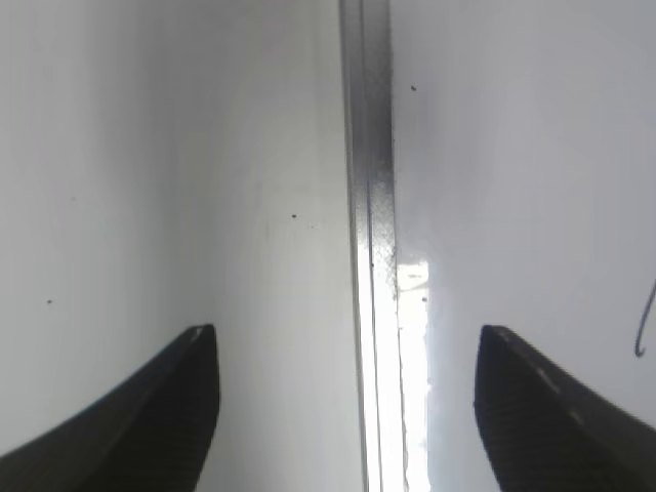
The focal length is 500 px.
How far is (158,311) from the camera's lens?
0.704ft

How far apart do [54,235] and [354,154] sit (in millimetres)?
127

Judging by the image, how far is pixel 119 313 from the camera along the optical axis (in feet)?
0.704

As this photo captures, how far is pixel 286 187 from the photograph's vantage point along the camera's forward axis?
0.671ft

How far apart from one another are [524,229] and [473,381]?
6.9 centimetres

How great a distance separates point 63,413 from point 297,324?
0.364ft

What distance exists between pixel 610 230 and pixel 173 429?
0.186 meters

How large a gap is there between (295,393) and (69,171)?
0.132 metres

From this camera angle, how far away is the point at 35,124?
0.199 metres

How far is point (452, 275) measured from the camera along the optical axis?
0.689 ft

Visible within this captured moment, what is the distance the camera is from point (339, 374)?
22.1 centimetres

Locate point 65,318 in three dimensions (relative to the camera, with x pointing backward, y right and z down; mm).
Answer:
(-215, -111, 38)

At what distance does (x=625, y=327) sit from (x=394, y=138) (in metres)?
0.127

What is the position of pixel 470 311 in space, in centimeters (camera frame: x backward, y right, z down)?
(-21.3, 6.0, 3.4)

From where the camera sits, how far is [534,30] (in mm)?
191

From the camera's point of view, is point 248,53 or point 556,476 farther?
point 248,53

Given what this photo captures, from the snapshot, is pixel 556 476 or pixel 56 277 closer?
pixel 556 476

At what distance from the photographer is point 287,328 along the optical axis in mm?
216

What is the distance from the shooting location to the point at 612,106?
0.197 meters

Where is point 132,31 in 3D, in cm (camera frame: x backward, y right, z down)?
(-19.3, -7.4, -7.5)

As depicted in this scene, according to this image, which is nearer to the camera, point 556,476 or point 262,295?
point 556,476
